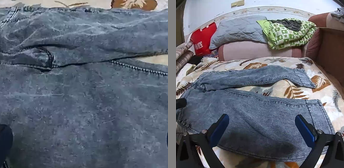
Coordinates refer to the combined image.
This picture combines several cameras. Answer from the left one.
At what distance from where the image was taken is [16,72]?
241 millimetres

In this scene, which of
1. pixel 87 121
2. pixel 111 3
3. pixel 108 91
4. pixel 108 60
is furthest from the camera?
pixel 111 3

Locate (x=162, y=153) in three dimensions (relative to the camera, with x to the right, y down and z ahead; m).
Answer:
(0.090, 0.082, 0.186)

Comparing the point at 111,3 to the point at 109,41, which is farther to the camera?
the point at 111,3

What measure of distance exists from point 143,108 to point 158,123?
0.028 m

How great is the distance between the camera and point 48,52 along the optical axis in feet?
0.848

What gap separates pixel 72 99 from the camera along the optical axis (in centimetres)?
23.6

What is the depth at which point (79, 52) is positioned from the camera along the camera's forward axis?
10.42 inches

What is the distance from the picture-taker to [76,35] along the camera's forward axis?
26.1cm

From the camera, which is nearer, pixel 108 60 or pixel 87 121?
pixel 87 121

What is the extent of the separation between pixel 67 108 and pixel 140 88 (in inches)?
4.22

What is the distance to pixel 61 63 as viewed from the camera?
266 millimetres

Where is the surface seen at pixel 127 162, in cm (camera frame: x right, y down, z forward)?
(4.6, 8.5, 18.0)

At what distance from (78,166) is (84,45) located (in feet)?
0.547

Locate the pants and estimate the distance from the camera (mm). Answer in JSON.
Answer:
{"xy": [90, 92], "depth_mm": 244}

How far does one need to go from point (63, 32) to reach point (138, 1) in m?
0.283

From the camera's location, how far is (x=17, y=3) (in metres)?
0.409

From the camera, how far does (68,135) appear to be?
20.2 centimetres
